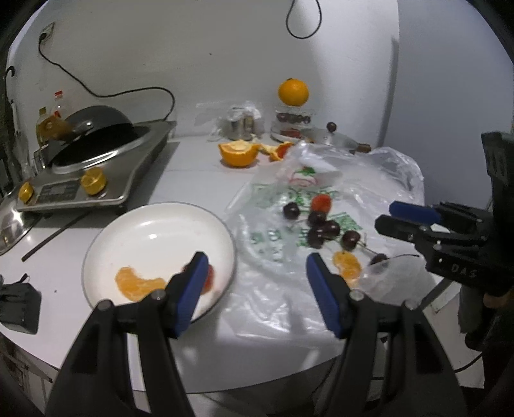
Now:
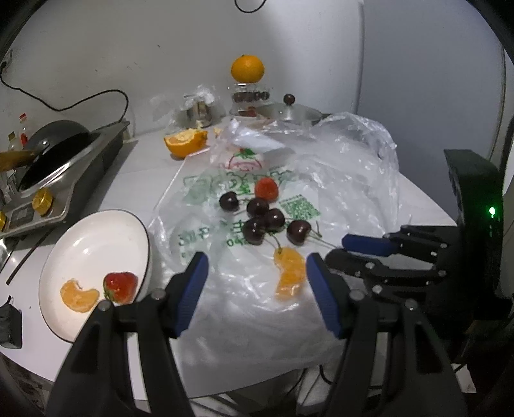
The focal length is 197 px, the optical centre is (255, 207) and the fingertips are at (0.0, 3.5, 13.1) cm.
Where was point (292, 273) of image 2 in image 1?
[351, 270]
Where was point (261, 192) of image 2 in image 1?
[318, 206]
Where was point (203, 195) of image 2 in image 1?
[266, 202]
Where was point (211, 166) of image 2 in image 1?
[277, 178]
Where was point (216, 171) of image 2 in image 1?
[277, 183]
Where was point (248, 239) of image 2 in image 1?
[311, 243]
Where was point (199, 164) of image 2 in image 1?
[268, 175]
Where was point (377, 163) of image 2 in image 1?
[408, 191]
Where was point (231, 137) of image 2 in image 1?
[299, 155]
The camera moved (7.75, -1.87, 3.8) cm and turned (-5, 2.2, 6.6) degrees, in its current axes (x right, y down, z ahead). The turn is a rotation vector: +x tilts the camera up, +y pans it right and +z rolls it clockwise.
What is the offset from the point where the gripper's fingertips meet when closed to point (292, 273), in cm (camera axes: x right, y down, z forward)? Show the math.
Match in image 1: (351, 270)
Lens distortion: too large to triangulate
Depth ≈ 17.7 cm
Right of the camera ≈ 3.5 cm
Down from the camera ≈ 6.3 cm
From the fingertips = (right, down, depth) - fingertips = (3.5, 6.3, 17.7) - (0.0, 3.5, 13.1) = (3.5, 2.8, 4.6) cm
Between the fingers? no
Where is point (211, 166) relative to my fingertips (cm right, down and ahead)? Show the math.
Match in image 1: (277, 178)
Lens distortion: small
Without the rotation = (277, 178) rotated by (5, -2.2, -6.6) degrees = (265, 158)
Parallax in x = 265 - 211 = 54 px
Pixels from centre = 265 - 255 = 10 px
Depth = (focal length * move right - pixels from centre * move ahead) / parallax = (197 * 7.75 - 10 * 3.8) / 54 = (1526.75 - 38) / 54 = 1488.75 / 54 = 27.6 cm
Right of the camera ≈ -6.3 cm
Down from the camera ≈ -5.9 cm
From the fingertips = (right, down, depth) - fingertips = (-6.3, -5.9, 27.6) - (0.0, 3.5, 13.1) = (-6.3, -9.4, 14.5) cm
Between the fingers? no
